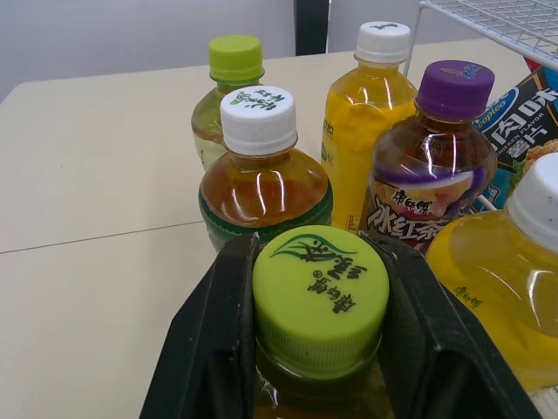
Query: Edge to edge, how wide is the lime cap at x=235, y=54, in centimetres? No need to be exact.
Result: About 3 centimetres across.
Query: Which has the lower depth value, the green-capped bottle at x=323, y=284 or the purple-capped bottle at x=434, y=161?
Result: Should be the green-capped bottle.
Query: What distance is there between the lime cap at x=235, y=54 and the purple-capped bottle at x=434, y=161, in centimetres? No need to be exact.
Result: Roughly 11 centimetres in a straight line.
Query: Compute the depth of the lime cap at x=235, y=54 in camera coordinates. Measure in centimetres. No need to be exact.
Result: Close to 18 centimetres.
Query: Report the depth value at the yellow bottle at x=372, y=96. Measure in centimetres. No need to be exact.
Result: It's 21 centimetres away.
